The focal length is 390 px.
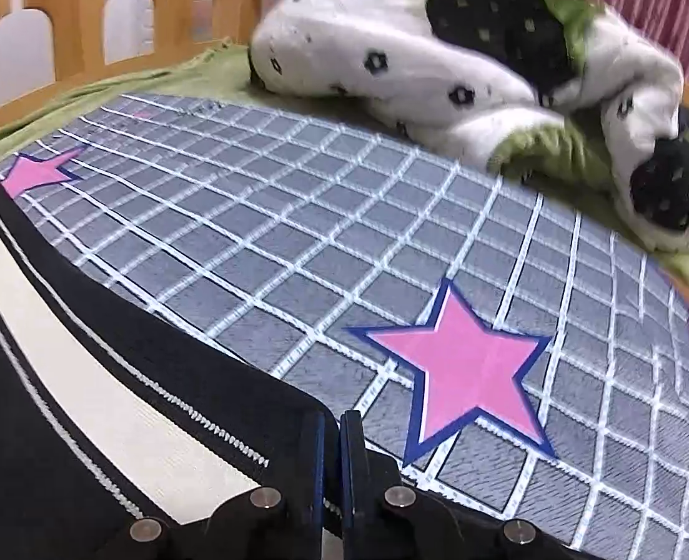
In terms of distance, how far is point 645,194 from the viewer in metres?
0.305

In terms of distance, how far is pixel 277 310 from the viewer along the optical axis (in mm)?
211

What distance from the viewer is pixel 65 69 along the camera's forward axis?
0.495m

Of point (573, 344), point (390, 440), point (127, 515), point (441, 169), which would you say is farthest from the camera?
point (441, 169)

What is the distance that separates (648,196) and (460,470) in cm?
35.5

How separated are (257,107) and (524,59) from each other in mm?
314

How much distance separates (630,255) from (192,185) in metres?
0.413

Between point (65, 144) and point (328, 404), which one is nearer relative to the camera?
point (328, 404)

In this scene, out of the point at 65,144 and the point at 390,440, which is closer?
the point at 390,440

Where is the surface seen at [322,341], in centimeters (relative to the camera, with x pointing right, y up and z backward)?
(-1.1, -3.2, -19.8)

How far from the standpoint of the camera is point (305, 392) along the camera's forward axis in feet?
0.566

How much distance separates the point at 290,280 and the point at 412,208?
129 mm

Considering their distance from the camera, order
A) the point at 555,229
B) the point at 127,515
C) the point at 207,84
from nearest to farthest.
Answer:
the point at 127,515, the point at 555,229, the point at 207,84

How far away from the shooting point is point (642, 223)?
33.4 centimetres

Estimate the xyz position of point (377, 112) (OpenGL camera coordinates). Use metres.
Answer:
(0.039, 0.193, -0.413)

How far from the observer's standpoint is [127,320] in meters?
0.181

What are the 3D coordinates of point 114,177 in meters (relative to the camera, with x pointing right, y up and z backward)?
(-0.217, 0.103, -0.312)

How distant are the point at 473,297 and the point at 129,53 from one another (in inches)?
32.18

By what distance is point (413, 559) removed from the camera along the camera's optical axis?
0.058 metres

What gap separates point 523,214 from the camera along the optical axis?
314 millimetres

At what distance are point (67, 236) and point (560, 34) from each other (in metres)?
0.483

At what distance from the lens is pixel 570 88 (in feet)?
1.062

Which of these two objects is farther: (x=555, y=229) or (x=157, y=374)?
(x=555, y=229)
